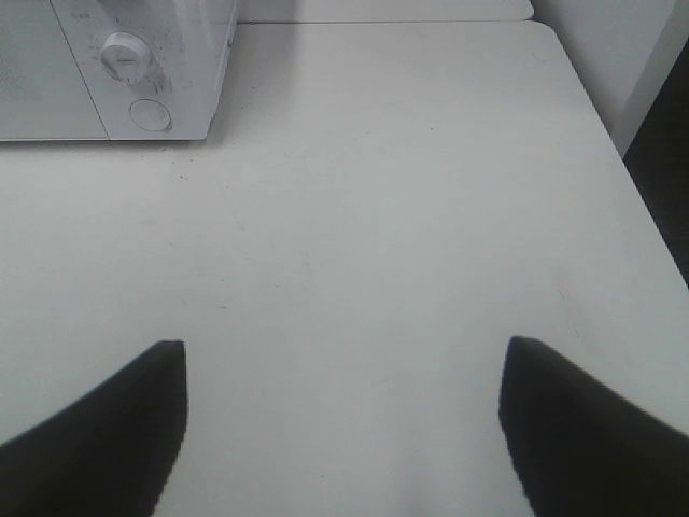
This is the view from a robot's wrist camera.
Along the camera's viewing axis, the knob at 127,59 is 43.2 centimeters out.
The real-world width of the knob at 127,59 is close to 3.9 centimeters.
